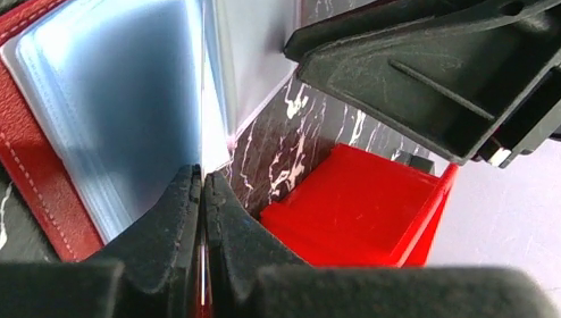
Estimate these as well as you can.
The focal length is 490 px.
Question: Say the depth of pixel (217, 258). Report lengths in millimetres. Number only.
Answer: 83

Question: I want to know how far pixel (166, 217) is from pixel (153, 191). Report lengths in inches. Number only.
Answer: 2.9

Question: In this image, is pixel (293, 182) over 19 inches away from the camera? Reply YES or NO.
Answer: NO

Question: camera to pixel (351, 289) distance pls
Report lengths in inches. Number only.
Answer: 1.4

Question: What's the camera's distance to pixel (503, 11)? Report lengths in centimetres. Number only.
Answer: 19.5

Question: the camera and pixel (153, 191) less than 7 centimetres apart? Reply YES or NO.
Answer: NO

